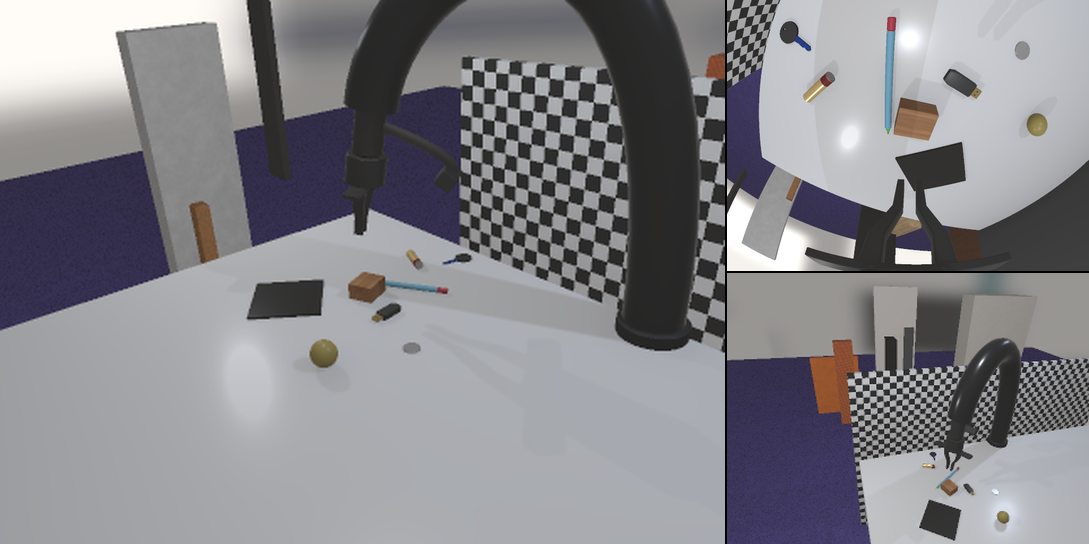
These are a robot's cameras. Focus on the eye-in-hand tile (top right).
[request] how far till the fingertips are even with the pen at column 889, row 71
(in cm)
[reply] 8.1 centimeters
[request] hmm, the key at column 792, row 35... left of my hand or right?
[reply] left
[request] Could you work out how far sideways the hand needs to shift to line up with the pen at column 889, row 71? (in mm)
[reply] left by 24 millimeters
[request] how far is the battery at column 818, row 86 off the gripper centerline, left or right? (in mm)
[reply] left by 109 millimeters
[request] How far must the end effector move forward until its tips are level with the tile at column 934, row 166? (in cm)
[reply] 11.1 centimeters
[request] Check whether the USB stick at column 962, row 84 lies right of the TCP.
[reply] yes
